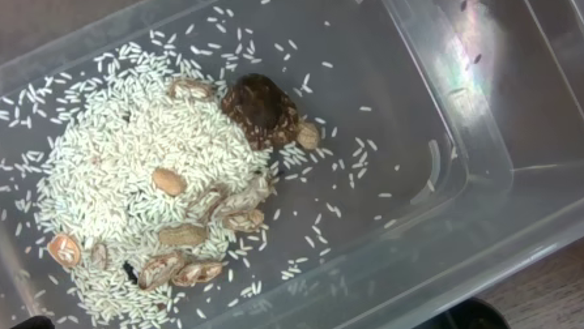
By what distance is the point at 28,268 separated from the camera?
0.708ft

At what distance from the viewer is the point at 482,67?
0.800 feet

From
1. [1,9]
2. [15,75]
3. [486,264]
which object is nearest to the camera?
[486,264]

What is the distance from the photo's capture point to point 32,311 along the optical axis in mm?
214

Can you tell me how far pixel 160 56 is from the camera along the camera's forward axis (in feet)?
0.777

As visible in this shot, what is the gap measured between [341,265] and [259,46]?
13.2cm

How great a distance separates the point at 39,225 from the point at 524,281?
27.7cm

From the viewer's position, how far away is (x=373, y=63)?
0.252 m

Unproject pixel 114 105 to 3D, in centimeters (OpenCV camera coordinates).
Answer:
(-9.9, -3.3, 23.0)

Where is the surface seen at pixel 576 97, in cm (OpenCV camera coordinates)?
(11.2, -2.6, 17.6)

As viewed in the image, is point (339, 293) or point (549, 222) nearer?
point (549, 222)

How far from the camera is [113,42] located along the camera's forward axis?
0.234 meters

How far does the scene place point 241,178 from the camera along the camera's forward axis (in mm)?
231

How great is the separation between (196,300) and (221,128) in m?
0.095

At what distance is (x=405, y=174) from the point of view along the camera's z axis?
0.810 feet

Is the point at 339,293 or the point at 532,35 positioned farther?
the point at 339,293

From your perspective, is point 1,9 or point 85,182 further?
point 85,182

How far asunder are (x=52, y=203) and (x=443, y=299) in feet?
0.650

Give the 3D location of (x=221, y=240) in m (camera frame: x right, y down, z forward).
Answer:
(-0.038, 0.041, 0.226)

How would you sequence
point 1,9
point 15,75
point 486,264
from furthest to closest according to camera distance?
point 15,75
point 1,9
point 486,264

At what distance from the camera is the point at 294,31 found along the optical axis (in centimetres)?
24.8

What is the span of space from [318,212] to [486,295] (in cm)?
11.1

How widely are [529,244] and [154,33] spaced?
0.209 m
